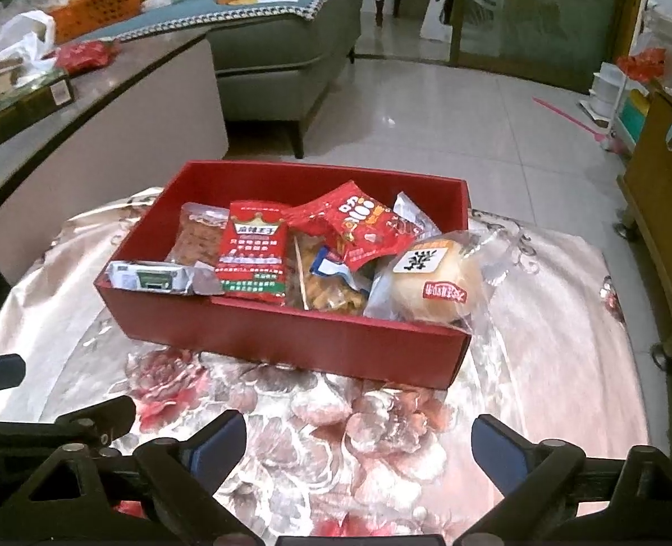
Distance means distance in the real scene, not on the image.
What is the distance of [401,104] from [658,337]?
103.4cm

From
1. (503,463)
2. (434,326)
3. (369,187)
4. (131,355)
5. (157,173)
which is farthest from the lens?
(157,173)

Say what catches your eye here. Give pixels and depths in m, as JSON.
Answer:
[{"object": "wrapped bun", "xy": [433, 281], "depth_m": 0.236}, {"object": "red box", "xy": [282, 337], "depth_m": 0.287}]

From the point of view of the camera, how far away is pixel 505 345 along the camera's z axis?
322 mm

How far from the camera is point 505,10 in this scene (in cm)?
144.7

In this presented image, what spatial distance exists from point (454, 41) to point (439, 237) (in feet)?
5.57

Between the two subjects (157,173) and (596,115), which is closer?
(157,173)

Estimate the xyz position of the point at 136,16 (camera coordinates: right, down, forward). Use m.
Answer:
(-0.564, -0.739, 0.922)

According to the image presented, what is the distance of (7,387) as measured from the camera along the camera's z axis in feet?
0.54

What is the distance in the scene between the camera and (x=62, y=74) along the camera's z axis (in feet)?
1.43

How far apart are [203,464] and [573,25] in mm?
1977

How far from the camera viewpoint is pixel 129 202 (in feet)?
1.48

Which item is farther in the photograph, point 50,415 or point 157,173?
point 157,173

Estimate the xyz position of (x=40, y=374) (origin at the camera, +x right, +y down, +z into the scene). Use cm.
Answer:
(-27.9, 8.4, 31.3)

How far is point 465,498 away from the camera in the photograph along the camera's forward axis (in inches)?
9.42

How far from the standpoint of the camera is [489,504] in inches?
9.23

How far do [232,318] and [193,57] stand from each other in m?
0.61

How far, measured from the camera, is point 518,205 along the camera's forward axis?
2.968 feet
